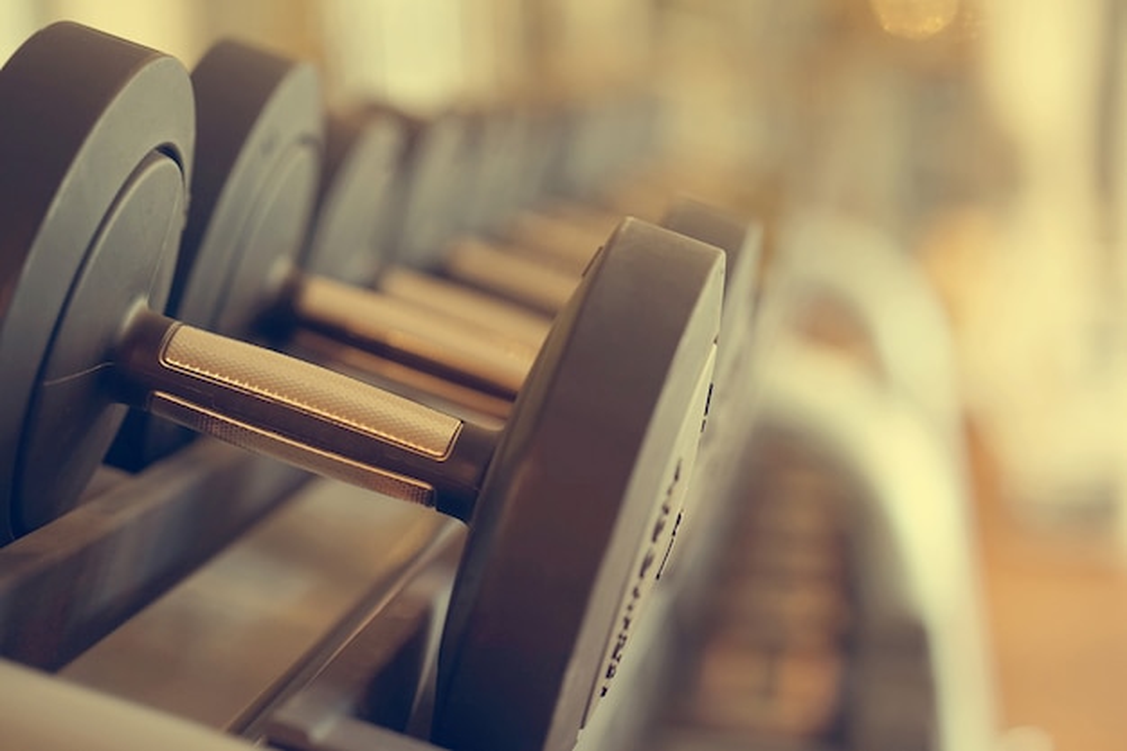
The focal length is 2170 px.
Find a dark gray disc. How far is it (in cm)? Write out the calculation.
Pixel: (238, 208)
Edge pixels: (162, 456), (281, 60)
Span in the image = √((281 − 162)² + (456 − 60)²) = 413 px
Real span ≈ 15.8 cm
Distance from the camera = focal length × real span / span in the image = 2170 × 15.8 / 413 = 83.0 cm
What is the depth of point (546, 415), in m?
0.647
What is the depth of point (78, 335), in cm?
71.4
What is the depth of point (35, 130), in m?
0.680
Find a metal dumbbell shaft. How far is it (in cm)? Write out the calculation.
Pixel: (301, 413)
Edge pixels: (121, 348), (481, 478)
Span in the image = √((481 − 121)² + (478 − 348)²) = 383 px
Real span ≈ 12.9 cm
Distance from the camera = focal length × real span / span in the image = 2170 × 12.9 / 383 = 73.1 cm
